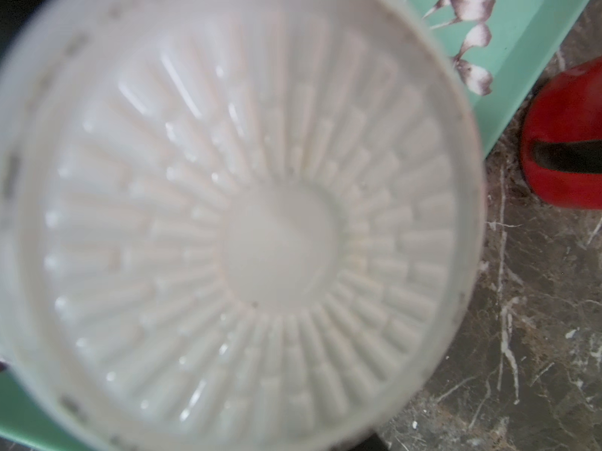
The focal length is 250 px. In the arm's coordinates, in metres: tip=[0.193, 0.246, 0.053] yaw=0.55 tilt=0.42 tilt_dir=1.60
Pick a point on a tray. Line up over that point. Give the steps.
Tray: pixel (14, 418)
Going straight down, the gripper lands at: (259, 315)
Offset right in the image ~ -0.104 m
Offset up in the image ~ -0.026 m
Image right, in the arm's axes = (cos(yaw), sin(yaw)) = (cos(0.55), sin(0.55)) = (0.853, 0.523)
Image up, in the arm's axes = (-sin(yaw), cos(yaw)) = (-0.523, 0.853)
Move = offset right * image right + offset up * image up = -0.104 * (0.853, 0.523) + (-0.026) * (-0.523, 0.853) = (-0.075, -0.077) m
Goal = tip + move = (0.193, 0.246) + (-0.075, -0.077) = (0.118, 0.169) m
Distance to move = sqrt((-0.075)**2 + (-0.077)**2) = 0.107 m
Lined up to begin with (within 0.02 m)? 0.107 >= 0.02, so no
